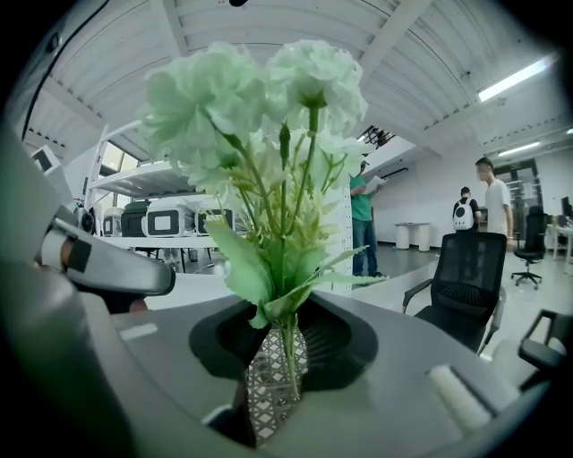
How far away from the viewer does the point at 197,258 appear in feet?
10.428

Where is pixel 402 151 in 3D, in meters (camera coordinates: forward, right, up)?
(2.301, 2.597, 1.657)

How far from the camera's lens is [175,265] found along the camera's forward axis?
2351mm

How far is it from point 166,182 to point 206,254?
10.007ft

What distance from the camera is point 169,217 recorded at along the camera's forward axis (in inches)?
25.49

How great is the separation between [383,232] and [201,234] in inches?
195.00

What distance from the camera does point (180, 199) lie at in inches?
27.23

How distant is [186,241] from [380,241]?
517.2 cm

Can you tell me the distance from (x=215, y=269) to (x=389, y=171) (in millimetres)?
5430

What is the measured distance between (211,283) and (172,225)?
21.60 inches

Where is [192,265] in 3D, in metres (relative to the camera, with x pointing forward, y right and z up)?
(2.721, -2.238, -0.952)

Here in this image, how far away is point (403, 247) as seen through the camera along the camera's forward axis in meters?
3.203

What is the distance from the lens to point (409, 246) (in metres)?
3.140

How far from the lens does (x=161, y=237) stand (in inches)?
24.71

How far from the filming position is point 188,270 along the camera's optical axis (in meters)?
2.420

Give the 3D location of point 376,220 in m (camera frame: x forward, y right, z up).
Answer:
(4.266, 3.114, 0.146)

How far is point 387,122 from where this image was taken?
5.123 ft
